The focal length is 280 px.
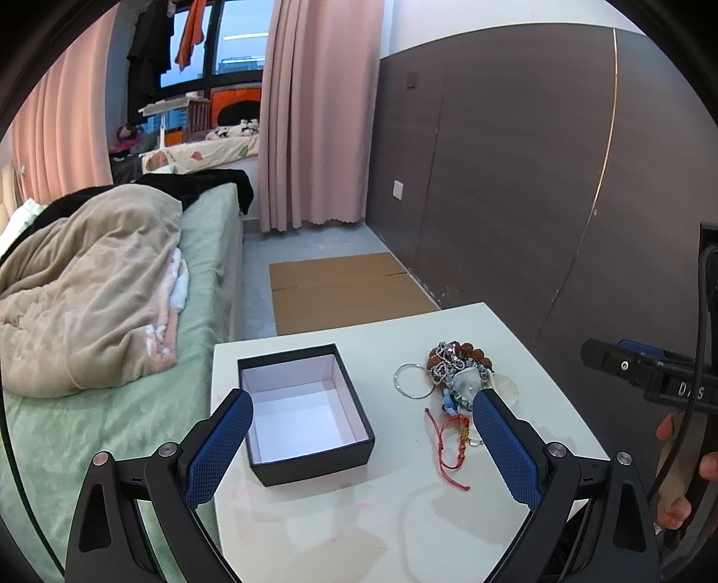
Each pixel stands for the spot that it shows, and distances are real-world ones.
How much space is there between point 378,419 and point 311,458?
107 millimetres

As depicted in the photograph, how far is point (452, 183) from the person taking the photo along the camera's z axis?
36.98 inches

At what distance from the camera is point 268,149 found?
125.3 cm

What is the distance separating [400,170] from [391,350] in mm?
1207

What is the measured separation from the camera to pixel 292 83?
105.0cm

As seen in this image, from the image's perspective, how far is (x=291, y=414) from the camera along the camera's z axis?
27.1cm

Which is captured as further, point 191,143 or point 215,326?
point 191,143

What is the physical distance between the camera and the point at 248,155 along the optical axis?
1332 millimetres

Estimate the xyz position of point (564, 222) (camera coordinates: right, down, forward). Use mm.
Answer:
(520, -228, 539)

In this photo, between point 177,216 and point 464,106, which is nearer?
point 177,216

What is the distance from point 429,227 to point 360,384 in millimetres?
992

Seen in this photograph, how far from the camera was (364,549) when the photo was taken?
16.8cm

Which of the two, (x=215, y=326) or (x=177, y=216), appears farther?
(x=177, y=216)

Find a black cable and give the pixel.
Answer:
(698,359)

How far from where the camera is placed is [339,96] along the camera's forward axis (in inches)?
46.98

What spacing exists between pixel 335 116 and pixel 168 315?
1444 millimetres

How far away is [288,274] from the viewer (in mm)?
1289

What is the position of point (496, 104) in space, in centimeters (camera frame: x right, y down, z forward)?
(43.2, -66.2, 61.8)
